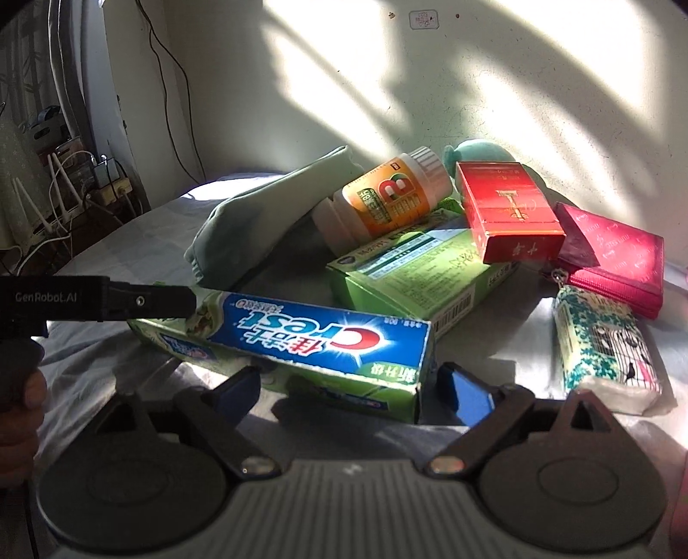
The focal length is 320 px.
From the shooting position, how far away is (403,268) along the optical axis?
18.6 centimetres

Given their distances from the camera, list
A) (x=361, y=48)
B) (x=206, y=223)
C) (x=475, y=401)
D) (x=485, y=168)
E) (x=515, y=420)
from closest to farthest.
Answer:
(x=515, y=420)
(x=475, y=401)
(x=206, y=223)
(x=485, y=168)
(x=361, y=48)

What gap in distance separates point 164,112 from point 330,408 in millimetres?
726

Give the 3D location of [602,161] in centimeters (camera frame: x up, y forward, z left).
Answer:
(13.4, 22.5, -24.9)

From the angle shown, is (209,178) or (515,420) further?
(209,178)

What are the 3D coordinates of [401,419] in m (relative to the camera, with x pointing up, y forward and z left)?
(-0.055, 0.133, -0.022)

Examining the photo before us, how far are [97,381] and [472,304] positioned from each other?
0.26 m

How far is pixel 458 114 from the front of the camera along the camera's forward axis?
295mm

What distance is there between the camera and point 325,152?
0.44m

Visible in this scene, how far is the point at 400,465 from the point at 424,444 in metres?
0.08

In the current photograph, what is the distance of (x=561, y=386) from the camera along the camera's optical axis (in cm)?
13.5

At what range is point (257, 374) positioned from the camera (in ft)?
0.41

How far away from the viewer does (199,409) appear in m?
0.08

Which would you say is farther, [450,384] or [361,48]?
[361,48]

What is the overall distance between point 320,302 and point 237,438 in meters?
0.15

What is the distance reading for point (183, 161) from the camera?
24.12 inches

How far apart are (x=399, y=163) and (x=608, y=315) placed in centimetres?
17.4

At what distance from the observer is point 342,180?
272 millimetres

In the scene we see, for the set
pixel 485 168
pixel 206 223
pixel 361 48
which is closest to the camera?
pixel 206 223

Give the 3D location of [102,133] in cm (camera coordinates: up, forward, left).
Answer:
(43.5, 57.7, 66.9)

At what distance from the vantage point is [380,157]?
390 millimetres

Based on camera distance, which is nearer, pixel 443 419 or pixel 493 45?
pixel 443 419

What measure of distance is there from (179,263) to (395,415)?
0.27m
